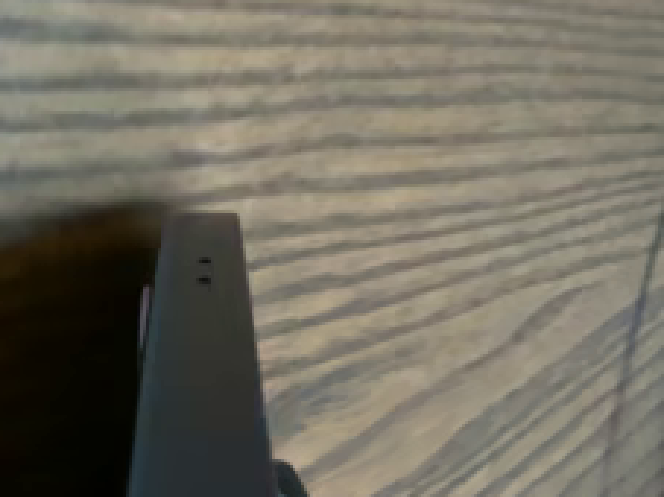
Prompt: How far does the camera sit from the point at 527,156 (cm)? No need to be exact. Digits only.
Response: 16

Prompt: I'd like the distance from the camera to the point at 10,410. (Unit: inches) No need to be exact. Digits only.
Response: 4

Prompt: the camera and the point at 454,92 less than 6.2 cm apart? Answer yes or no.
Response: No.

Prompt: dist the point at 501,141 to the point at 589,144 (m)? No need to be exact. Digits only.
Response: 0.03

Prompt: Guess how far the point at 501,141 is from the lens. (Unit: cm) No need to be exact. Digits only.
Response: 15

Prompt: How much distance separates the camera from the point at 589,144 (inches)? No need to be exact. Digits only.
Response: 7

